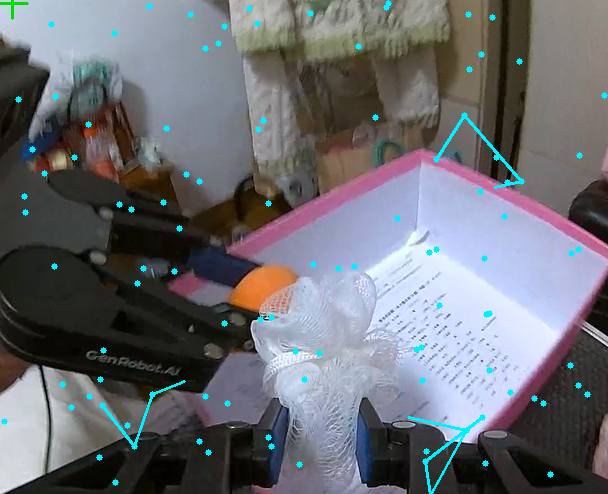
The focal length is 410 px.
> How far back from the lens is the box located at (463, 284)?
It's about 386 mm away.
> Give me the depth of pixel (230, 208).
Roughly 1718 mm from the viewpoint.
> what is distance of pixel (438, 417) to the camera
The camera is 286 mm from pixel (438, 417).
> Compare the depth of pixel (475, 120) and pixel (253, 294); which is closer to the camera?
Pixel (253, 294), I think.
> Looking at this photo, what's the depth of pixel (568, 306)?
The depth is 295 mm.
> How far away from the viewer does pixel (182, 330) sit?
154 mm, roughly.
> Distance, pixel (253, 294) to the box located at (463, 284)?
Close to 258 mm.
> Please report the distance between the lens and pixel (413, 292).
388 mm, roughly.
